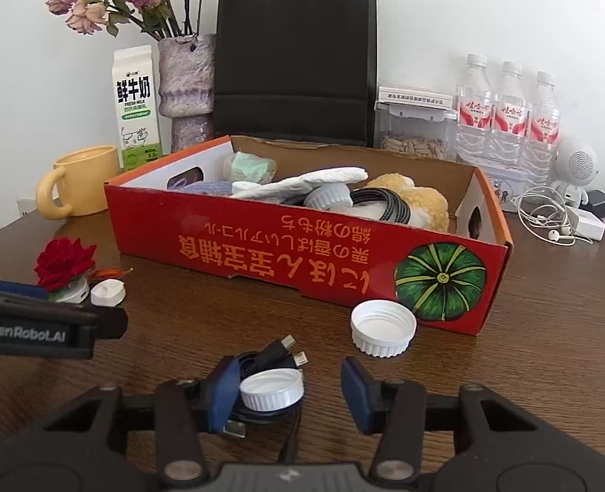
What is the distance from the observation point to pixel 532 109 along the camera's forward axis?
0.469 m

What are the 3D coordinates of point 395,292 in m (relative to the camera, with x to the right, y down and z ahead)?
(0.062, 0.030, 0.232)

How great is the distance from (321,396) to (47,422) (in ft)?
0.482

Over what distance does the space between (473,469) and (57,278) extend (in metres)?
0.284

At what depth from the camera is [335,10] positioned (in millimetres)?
443

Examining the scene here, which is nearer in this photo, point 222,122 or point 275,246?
point 275,246

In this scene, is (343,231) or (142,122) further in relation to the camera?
(142,122)

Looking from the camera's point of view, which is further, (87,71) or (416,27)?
(87,71)

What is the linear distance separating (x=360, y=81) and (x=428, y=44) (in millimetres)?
173

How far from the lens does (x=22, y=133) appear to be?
891 millimetres

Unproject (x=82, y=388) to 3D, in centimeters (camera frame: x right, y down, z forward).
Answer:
(-13.0, 8.2, 17.2)

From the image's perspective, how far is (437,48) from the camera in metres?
0.512

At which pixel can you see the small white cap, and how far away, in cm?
[272,390], 15.6 cm

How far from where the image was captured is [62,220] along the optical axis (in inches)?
16.16

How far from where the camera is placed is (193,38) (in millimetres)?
511

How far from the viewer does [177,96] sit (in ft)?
1.829

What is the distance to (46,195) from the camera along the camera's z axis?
0.357 metres

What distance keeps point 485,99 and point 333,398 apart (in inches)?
20.55

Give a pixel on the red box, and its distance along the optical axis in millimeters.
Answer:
[305, 250], 242 millimeters

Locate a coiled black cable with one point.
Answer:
(264, 361)
